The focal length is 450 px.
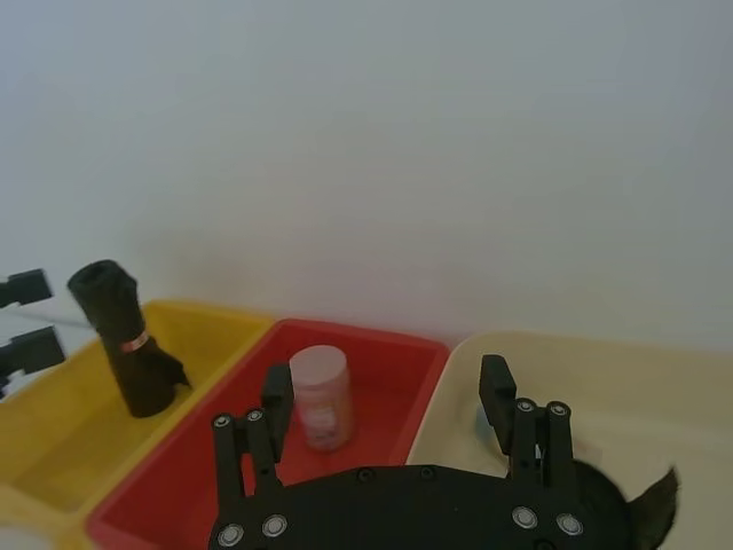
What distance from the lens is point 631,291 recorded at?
0.34 metres

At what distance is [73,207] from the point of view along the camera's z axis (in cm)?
54.1

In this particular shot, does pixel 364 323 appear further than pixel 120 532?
Yes

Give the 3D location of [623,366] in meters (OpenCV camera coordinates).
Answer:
(0.209, 0.075, 0.365)

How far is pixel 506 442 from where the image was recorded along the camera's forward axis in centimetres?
14.5

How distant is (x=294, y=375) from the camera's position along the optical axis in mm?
368

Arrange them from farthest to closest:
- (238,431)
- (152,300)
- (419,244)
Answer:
(152,300)
(419,244)
(238,431)

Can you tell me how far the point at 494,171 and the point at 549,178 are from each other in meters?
0.04

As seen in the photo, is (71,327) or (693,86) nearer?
(693,86)

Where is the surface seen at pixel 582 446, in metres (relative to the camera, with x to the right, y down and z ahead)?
(0.179, 0.143, 0.373)

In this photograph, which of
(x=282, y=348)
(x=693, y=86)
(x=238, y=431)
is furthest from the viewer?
(x=282, y=348)

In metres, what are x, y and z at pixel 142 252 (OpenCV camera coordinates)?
(-0.271, -0.027, 0.538)

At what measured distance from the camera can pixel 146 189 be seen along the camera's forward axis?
1.590ft

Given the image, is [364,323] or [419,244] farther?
[364,323]

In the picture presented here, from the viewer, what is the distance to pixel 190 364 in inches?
20.57

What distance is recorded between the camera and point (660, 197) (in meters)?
0.30

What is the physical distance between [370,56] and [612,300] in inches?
10.27

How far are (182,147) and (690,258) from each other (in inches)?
17.29

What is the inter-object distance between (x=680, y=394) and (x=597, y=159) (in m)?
0.20

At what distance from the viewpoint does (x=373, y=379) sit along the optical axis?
0.44 metres

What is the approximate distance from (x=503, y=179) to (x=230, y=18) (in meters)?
0.25

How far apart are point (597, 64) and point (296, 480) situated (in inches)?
14.87

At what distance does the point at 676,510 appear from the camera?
312 millimetres
